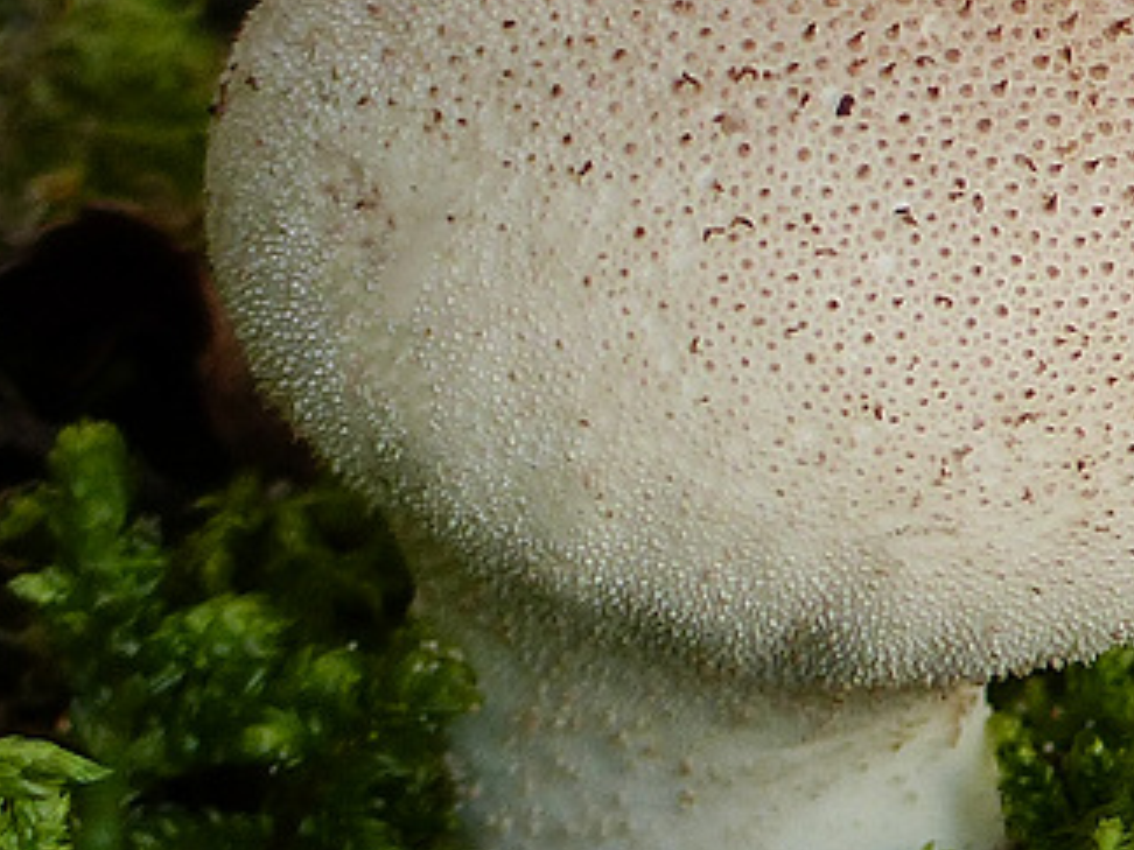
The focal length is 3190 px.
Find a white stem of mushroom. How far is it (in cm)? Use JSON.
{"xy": [691, 778], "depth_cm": 10.7}
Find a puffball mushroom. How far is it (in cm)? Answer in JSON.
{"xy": [775, 306], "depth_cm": 9.2}
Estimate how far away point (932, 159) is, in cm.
9.4
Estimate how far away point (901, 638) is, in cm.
9.6
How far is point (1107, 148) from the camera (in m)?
0.10
